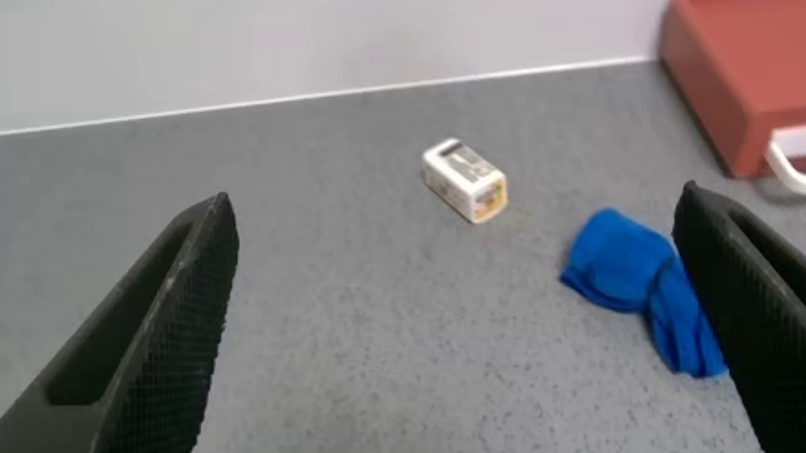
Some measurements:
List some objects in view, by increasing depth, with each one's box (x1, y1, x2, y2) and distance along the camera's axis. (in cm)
1. blue cloth: [561, 208, 726, 378], 44.8 cm
2. small white box: [422, 139, 508, 225], 53.0 cm

